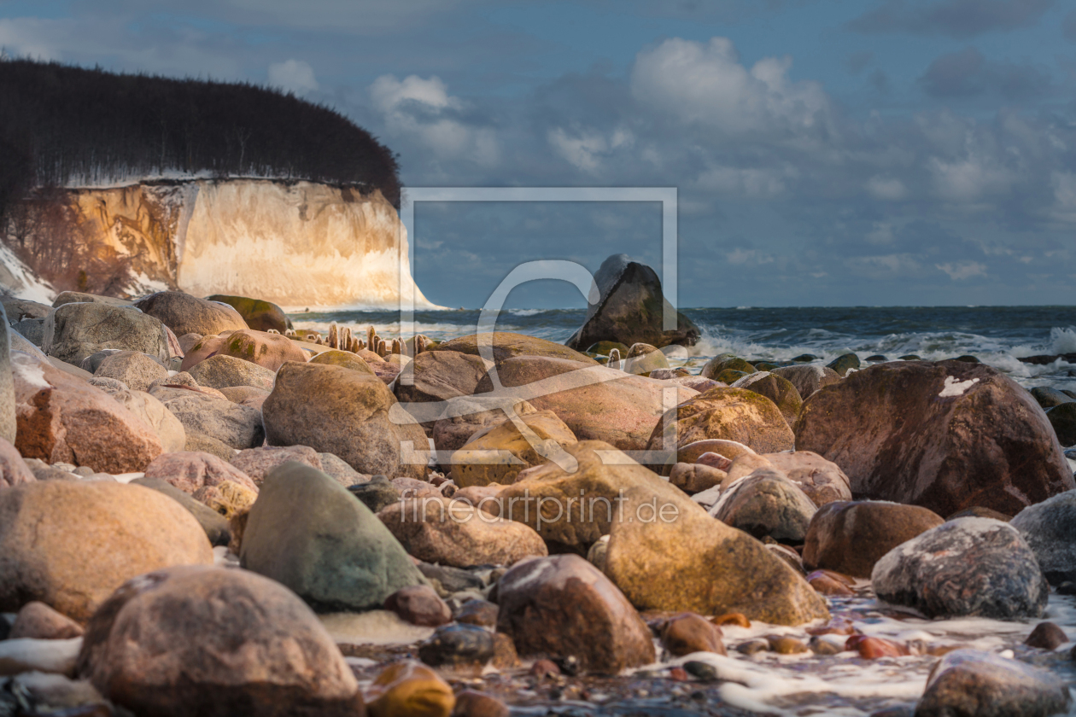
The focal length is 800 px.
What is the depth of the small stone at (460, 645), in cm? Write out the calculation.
Edge pixels: (419, 648), (494, 644)
Actual size ≈ 26.6 cm
Apparent size = √((494 - 419)² + (648 - 644)²) = 75 px
Distance from the camera = focal length · actual size / apparent size = 800 · 26.6 / 75 = 283.7 cm
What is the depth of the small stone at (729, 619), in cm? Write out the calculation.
Edge pixels: (712, 620), (750, 623)
Actual size ≈ 16.3 cm
Apparent size = √((750 - 712)² + (623 - 620)²) = 38 px
Distance from the camera = focal length · actual size / apparent size = 800 · 16.3 / 38 = 343.2 cm
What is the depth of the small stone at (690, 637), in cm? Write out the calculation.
Edge pixels: (661, 634), (722, 634)
Actual size ≈ 23.0 cm
Apparent size = 722 - 661 = 61 px
Distance from the camera = focal length · actual size / apparent size = 800 · 23.0 / 61 = 301.6 cm
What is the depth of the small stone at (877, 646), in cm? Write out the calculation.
Edge pixels: (845, 643), (910, 654)
Actual size ≈ 25.4 cm
Apparent size = √((910 - 845)² + (654 - 643)²) = 66 px
Distance from the camera = focal length · actual size / apparent size = 800 · 25.4 / 66 = 307.9 cm
